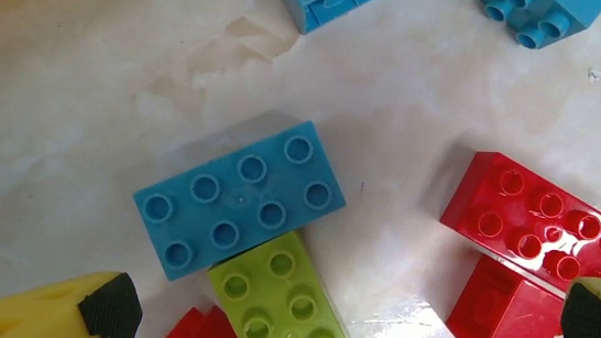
**Question:** Would you mind estimating how wide the small light blue lego located at <218, 209> is in cm? Answer in JSON.
**Answer:** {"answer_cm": 3.1}

**Question:** how long is the small light blue lego located at <218, 209>
Measure in cm. Answer in JSON.
**Answer:** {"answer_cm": 6.2}

**Question:** Compute the depth of the small light blue lego located at <218, 209> in camera coordinates. Measure in cm. Answer in JSON.
**Answer:** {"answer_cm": 14.0}

